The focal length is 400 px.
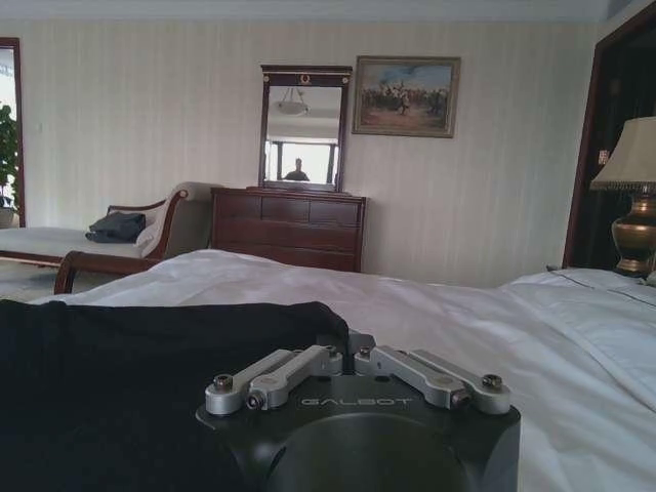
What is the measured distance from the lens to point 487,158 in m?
3.140

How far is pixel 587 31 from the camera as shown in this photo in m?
2.919

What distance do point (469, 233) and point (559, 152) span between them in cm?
89.5

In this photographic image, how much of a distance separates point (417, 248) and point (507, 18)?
73.45 inches

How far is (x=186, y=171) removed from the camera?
354.7 centimetres

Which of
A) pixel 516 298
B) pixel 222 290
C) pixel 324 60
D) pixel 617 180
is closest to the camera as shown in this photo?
pixel 222 290

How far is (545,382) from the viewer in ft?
2.063

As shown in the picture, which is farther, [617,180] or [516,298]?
[617,180]

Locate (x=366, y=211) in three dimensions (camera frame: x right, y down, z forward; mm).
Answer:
(360, -309, 3342)

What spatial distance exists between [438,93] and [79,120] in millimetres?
3178

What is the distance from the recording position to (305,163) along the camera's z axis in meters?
3.335

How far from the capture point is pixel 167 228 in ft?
9.327

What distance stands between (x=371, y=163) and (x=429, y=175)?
0.481 meters

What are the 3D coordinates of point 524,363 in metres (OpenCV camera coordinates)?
(0.359, 0.205, 0.711)

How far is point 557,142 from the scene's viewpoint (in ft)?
9.981

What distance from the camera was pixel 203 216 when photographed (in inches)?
126.73

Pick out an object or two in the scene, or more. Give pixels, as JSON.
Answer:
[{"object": "shirt", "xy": [133, 378]}]

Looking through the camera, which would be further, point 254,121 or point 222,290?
point 254,121
